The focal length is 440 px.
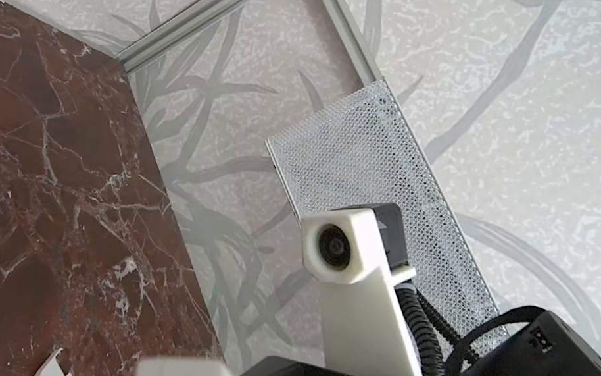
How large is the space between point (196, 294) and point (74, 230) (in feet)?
0.879

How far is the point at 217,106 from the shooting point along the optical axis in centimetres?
75.8

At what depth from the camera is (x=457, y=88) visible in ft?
2.309

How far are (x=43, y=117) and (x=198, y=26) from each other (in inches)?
14.65

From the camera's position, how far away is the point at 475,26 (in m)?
0.700

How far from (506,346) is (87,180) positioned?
0.444 m

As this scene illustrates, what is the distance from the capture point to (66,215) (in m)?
0.443

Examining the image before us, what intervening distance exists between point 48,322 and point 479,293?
527mm

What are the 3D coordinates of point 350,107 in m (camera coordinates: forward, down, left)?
(0.644, -0.107, -0.064)

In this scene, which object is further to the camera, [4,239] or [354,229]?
[4,239]

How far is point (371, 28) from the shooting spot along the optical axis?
28.40 inches

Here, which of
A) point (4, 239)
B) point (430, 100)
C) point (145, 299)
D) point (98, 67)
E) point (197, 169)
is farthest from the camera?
point (197, 169)

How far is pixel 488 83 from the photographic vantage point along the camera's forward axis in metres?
0.698

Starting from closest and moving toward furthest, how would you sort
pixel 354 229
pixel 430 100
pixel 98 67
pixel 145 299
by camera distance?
pixel 354 229, pixel 145 299, pixel 98 67, pixel 430 100

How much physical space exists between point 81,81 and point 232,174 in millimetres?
289

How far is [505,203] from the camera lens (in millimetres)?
693

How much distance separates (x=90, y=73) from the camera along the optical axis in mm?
599

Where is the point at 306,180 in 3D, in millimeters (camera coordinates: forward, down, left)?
(680, -12, -2)

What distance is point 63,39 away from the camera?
0.560m

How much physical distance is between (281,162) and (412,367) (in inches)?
18.14

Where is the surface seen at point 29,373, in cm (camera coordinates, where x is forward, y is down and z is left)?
(33.2, 14.2, 22.1)

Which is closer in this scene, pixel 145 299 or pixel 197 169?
pixel 145 299

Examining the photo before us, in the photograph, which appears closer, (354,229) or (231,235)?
(354,229)
